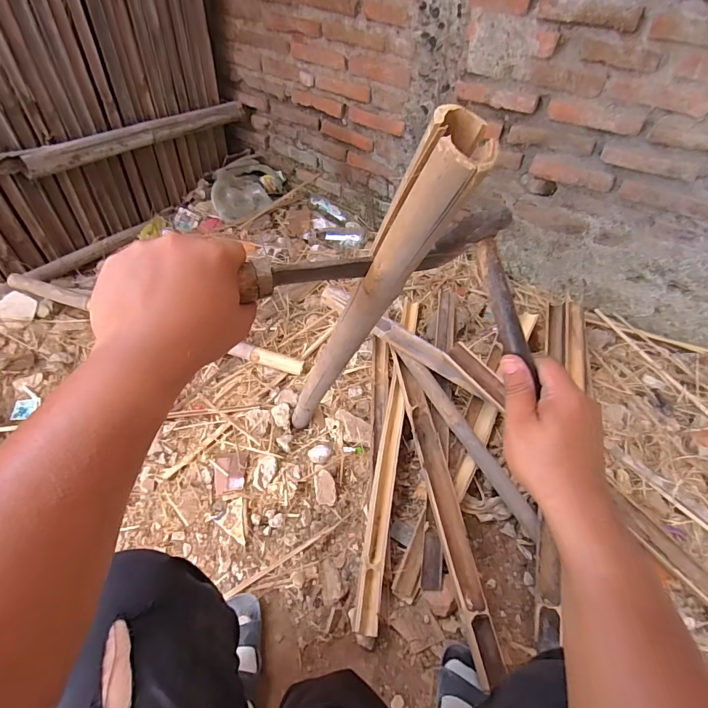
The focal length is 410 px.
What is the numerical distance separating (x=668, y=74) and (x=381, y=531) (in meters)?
1.227

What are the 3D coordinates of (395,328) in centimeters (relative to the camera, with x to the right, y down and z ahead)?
(9.9, -6.1, 99.4)

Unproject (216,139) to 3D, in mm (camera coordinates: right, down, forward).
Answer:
(-549, -858, 1649)

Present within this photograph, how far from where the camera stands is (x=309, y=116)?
4.961 feet

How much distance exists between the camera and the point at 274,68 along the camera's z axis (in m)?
1.526

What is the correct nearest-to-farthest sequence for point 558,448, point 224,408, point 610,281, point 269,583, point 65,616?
point 65,616
point 558,448
point 269,583
point 224,408
point 610,281

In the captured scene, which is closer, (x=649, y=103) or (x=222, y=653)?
(x=222, y=653)

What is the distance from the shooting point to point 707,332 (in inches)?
48.27

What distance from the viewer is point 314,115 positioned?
4.925 ft

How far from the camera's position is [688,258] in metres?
1.130

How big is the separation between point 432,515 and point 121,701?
594 millimetres

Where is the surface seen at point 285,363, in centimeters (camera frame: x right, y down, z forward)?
(-17.6, 2.3, 105.4)

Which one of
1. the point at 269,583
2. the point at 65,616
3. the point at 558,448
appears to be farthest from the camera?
the point at 269,583

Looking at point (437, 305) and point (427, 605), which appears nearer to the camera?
point (427, 605)

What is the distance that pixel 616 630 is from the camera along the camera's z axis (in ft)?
0.889

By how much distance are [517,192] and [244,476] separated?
1.112 meters

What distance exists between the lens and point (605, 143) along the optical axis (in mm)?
1101

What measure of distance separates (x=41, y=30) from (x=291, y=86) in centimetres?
73.8

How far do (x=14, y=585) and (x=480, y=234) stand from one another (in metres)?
0.373

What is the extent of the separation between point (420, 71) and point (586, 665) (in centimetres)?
139.0

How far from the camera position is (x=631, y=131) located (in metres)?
1.061

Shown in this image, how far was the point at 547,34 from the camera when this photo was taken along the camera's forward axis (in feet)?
3.295

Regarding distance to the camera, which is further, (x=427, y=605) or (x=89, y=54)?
(x=89, y=54)
